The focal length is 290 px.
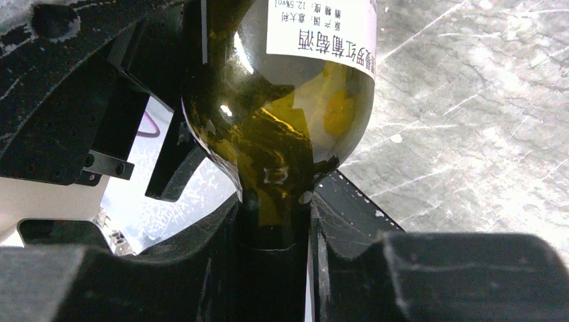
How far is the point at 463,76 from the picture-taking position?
258 millimetres

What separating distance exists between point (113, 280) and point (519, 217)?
32.4cm

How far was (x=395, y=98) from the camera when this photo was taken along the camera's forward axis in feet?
0.96

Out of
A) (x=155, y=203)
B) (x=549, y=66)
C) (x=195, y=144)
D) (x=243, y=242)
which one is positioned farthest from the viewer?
(x=155, y=203)

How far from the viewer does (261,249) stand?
0.367 ft

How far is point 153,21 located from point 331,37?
0.229ft

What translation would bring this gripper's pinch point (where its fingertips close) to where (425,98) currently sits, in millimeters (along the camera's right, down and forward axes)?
(136, -77, 129)

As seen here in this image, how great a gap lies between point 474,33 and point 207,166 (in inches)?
14.80

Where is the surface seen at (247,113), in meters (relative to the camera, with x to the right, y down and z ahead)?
(-0.014, -0.015, 0.097)

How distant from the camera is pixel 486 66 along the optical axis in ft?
0.81

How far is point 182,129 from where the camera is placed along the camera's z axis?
14.3 cm

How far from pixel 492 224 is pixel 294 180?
0.856 feet

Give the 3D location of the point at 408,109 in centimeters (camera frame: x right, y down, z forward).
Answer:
(11.8, -5.0, 28.9)

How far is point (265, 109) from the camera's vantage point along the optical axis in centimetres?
9.7

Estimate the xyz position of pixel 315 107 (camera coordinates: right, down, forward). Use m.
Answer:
(0.009, -0.018, 0.099)

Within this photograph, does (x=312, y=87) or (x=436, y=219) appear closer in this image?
(x=312, y=87)

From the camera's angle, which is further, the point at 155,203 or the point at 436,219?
the point at 155,203

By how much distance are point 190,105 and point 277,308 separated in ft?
0.28

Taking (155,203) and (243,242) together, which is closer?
(243,242)

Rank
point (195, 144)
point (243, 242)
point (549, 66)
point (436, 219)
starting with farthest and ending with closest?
point (436, 219) → point (549, 66) → point (195, 144) → point (243, 242)

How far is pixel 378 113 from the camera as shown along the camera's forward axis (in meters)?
0.30

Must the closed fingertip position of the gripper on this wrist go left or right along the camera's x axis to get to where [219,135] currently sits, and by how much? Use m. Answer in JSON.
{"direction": "left", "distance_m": 0.019}

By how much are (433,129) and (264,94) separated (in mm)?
238

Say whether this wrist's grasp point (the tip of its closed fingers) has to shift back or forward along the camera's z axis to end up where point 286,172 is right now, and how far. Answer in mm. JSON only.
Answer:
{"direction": "back", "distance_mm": 45}

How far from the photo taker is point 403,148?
30.0cm

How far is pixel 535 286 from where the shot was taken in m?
0.03

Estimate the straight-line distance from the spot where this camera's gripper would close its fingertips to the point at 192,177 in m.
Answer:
0.37
